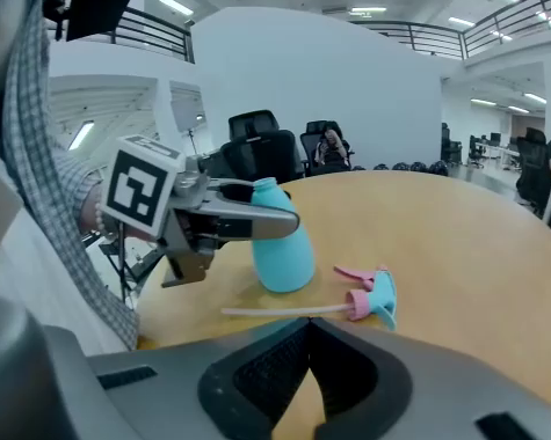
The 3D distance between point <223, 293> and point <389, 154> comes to 285 cm.
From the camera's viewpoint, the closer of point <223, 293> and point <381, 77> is point <223, 293>.
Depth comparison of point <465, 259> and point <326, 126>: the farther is point <326, 126>.
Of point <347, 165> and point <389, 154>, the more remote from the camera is point <389, 154>.
